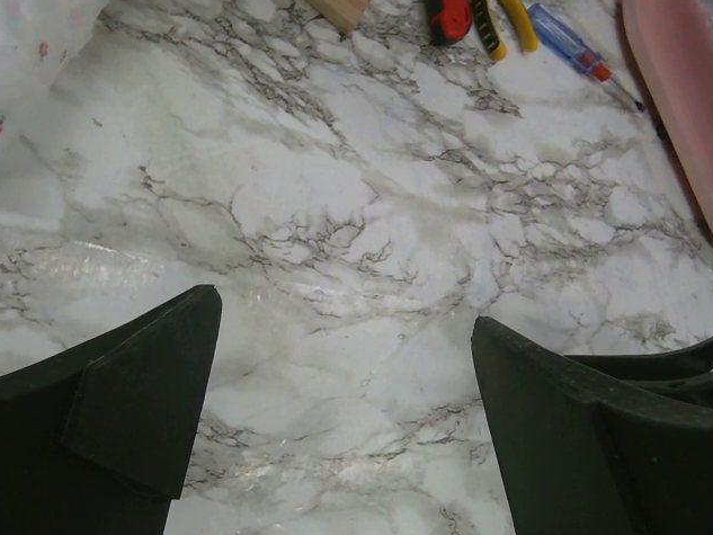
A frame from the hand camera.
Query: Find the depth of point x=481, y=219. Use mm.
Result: 376mm.
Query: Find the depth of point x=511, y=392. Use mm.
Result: 110mm.
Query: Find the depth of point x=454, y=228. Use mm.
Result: 360mm.
